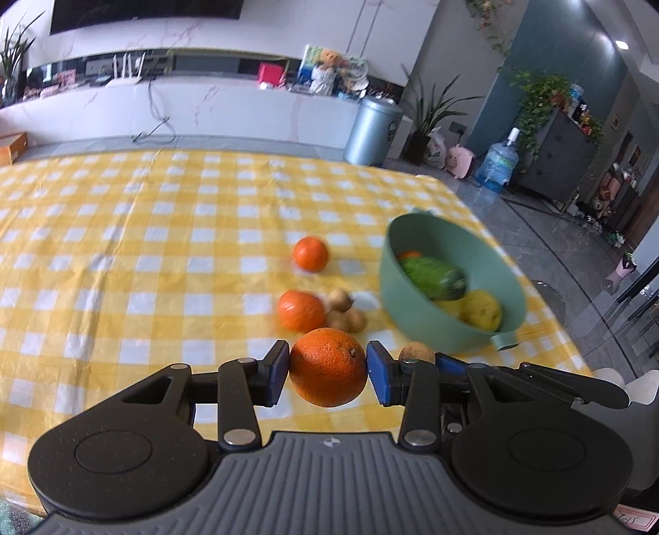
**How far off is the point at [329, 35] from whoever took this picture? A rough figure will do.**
147 centimetres

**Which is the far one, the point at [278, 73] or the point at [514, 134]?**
the point at [514, 134]

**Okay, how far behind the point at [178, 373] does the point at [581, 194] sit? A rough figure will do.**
293 centimetres

